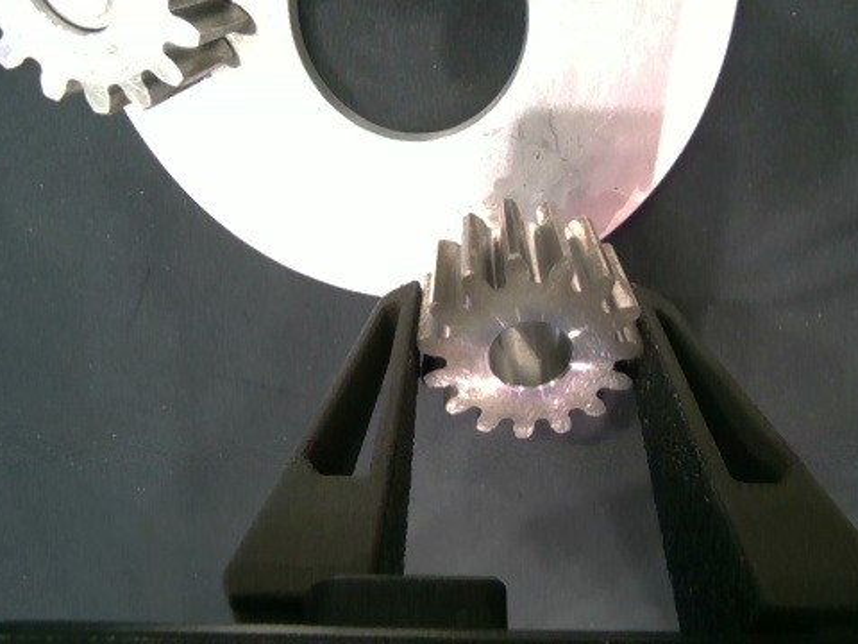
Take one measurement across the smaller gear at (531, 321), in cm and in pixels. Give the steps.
Physical size ~ 4.7 cm
Edge pixels: (515, 434), (549, 208)
Apparent size = sqrt((549 - 515)**2 + (434 - 208)**2) = 229 px
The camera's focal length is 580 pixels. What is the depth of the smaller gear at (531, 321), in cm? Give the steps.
Depth = focal length * physical size / apparent size = 580 * 4.7 / 229 = 11.9 cm
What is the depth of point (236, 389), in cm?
18.8
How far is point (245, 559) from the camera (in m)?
0.07
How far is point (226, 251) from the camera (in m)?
0.16
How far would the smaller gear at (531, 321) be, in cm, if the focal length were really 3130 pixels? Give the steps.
Depth = focal length * physical size / apparent size = 3130 * 4.7 / 229 = 64.2 cm
